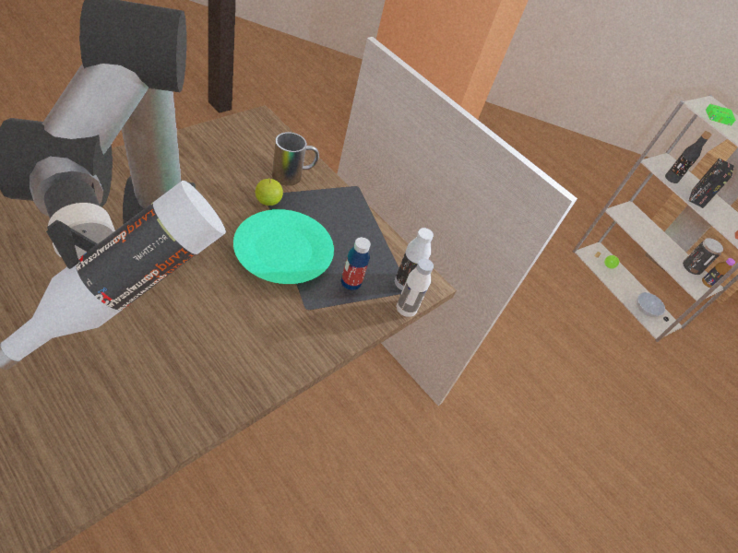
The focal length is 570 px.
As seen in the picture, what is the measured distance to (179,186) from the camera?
2.089 ft

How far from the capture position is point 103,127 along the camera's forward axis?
0.761 m

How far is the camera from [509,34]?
2227 millimetres

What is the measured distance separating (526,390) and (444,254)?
81.7cm

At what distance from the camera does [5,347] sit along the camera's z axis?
659mm

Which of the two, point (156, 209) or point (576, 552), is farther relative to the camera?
point (576, 552)

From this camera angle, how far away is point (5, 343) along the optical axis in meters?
0.662

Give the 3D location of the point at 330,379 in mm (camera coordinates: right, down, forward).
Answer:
(-141, 379, 2111)

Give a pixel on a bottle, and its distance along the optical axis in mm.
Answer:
(119,270), 630 mm

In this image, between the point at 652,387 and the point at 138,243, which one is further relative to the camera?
the point at 652,387

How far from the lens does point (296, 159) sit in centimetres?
130.2

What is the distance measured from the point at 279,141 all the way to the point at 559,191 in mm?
671

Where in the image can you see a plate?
(283,246)

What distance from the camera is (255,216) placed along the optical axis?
124.8 cm

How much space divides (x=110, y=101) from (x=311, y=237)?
56.6cm

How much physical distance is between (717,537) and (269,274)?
6.319 feet

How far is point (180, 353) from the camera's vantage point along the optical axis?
1.020m

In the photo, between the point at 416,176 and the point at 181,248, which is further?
the point at 416,176

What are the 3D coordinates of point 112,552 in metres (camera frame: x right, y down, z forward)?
(-0.723, 0.778, 1.613)
